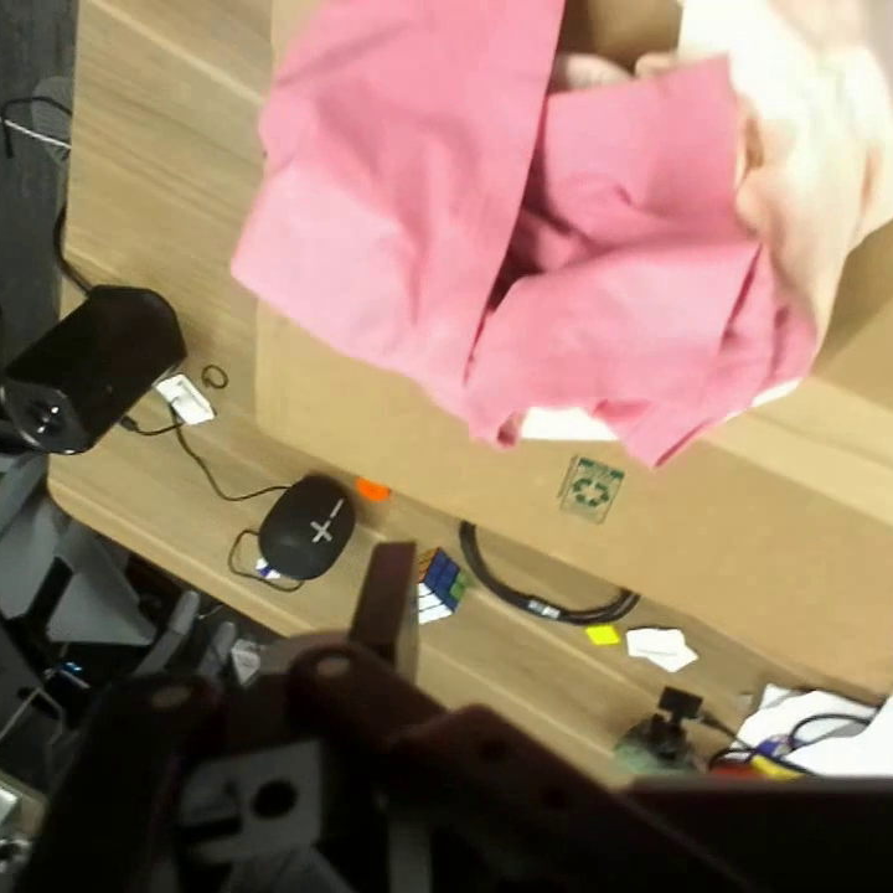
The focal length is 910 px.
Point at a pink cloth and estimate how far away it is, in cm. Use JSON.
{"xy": [458, 184], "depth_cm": 37.5}
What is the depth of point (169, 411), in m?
1.098
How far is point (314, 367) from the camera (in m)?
0.575
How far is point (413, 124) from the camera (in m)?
0.369
